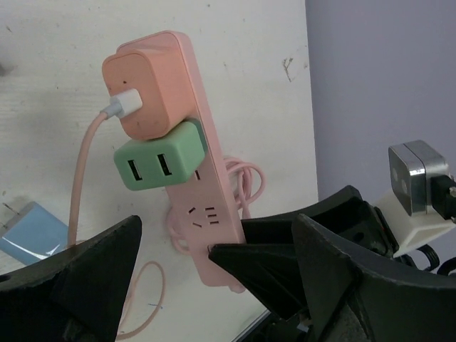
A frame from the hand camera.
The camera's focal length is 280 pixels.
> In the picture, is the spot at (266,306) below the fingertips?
yes
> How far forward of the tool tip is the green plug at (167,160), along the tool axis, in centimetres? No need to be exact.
2 centimetres
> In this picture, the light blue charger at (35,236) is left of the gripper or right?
left
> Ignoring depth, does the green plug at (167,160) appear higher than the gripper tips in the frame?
yes
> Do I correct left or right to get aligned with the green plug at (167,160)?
left
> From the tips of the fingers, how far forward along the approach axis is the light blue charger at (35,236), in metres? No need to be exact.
0.03 metres
